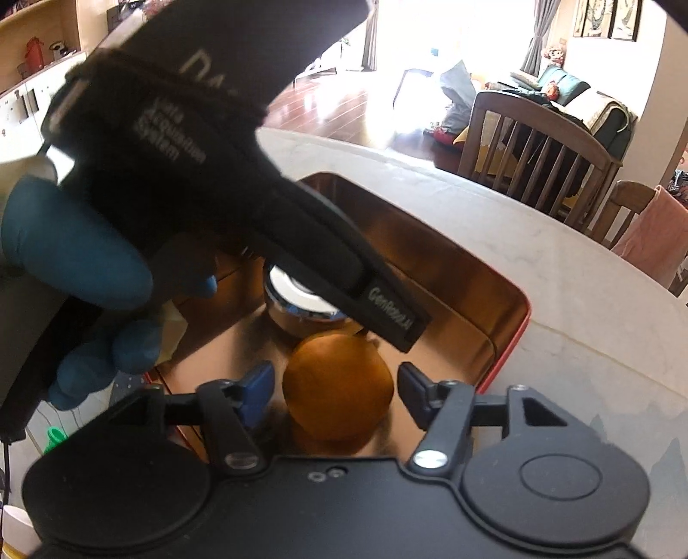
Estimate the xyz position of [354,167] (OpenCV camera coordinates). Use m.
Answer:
(0.016, -0.153, 0.364)

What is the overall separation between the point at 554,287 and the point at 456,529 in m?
0.295

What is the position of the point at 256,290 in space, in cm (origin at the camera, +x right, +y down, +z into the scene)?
(-6.3, -0.3, 23.4)

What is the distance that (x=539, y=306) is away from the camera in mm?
245

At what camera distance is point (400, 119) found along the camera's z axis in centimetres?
248.4

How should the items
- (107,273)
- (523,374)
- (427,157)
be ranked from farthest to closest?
(427,157)
(523,374)
(107,273)

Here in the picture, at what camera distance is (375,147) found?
6.818 ft

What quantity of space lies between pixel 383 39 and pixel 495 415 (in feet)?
15.853

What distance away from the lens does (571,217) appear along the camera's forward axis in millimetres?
799

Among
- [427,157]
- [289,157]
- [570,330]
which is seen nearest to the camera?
[570,330]

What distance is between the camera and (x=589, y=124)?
1.128m

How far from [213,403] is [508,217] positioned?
354 mm

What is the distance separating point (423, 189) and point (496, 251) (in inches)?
4.46

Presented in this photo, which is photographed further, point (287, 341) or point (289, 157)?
point (289, 157)

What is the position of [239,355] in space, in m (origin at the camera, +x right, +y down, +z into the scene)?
(-0.066, 0.040, 0.199)

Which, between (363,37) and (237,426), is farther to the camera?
(363,37)

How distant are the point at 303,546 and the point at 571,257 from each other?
14.78 inches

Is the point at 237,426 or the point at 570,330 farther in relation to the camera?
the point at 570,330

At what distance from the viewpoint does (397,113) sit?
101.64 inches

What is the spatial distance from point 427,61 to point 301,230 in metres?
3.324

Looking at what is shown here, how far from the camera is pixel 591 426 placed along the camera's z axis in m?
0.174

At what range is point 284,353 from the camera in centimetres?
20.2

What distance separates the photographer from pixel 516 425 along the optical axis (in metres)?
0.067
